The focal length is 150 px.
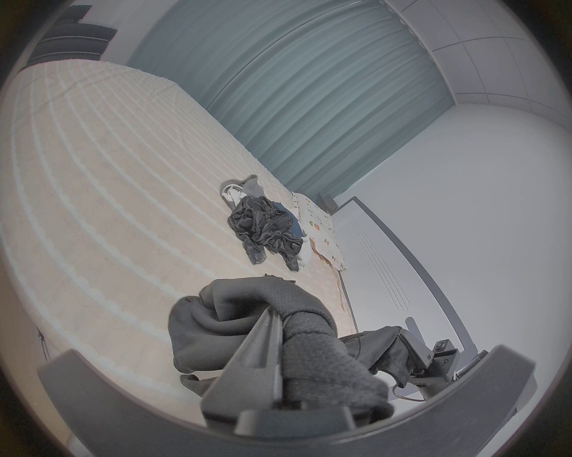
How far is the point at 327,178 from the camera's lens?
168.0 centimetres

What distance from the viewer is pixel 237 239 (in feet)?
1.501

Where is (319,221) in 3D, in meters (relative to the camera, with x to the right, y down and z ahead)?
(0.255, -0.049, 1.136)

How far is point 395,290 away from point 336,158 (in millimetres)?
1412

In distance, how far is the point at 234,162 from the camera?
80.2cm

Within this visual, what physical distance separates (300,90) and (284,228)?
4.890 ft

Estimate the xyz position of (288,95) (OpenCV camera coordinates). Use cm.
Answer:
(3.2, -130.0, 122.4)

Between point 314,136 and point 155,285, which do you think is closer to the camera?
point 155,285

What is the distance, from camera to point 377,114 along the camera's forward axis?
1264 mm

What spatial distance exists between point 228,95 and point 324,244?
1681mm

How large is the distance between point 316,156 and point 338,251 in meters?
1.081

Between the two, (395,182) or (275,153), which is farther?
(275,153)

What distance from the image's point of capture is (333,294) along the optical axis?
750mm

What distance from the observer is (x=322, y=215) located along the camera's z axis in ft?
4.384

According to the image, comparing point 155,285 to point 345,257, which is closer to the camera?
point 155,285

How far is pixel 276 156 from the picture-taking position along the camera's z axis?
1.547 meters

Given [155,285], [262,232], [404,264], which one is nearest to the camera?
[155,285]

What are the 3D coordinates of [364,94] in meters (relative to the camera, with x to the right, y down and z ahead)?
(0.814, -1.379, 1.164)

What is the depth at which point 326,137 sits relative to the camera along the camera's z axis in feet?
4.722

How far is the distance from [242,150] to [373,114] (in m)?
1.415

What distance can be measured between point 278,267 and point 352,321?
52.0cm

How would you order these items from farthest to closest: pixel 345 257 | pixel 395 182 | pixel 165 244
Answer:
pixel 395 182 > pixel 345 257 > pixel 165 244

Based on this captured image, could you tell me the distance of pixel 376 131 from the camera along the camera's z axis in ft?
4.466
